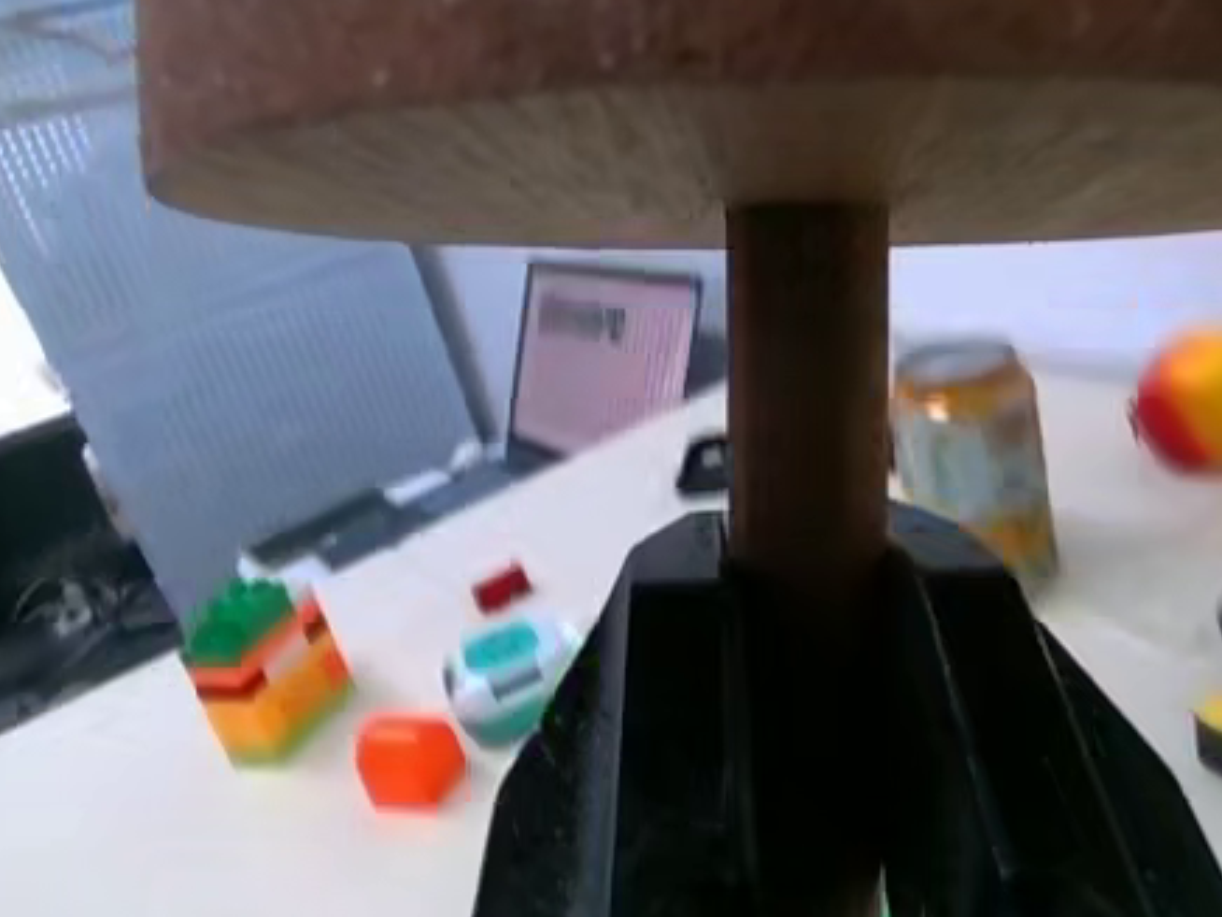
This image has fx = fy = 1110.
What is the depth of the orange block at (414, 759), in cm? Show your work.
Real size ≈ 4.8 cm
Edges: (357, 759), (463, 759)
Size in pixels = 463 - 357 = 106 px
Distance = focal length * real size / size in pixels = 1110 * 4.8 / 106 = 50.3 cm
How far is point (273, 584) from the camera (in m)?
0.588
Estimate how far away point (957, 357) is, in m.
0.495
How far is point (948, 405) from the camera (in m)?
0.479
